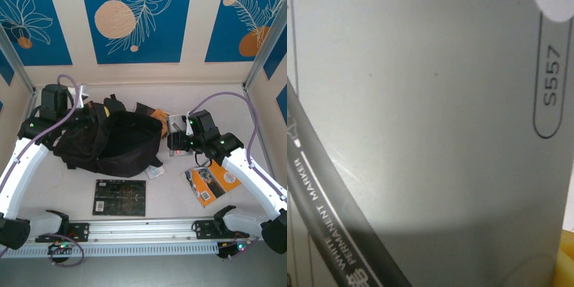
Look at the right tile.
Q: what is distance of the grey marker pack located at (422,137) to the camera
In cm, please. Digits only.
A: 4.6
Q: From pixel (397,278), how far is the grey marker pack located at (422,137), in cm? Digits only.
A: 3.1
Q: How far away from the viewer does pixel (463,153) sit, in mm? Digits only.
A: 49
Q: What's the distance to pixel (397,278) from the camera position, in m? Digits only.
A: 0.050
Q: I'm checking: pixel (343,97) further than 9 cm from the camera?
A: No.
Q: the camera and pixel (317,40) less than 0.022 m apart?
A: No.
